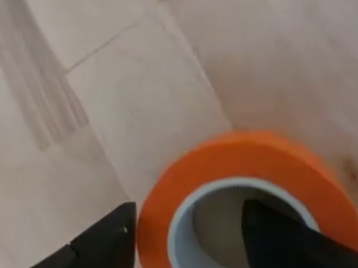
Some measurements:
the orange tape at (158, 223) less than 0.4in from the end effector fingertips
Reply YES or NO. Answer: NO
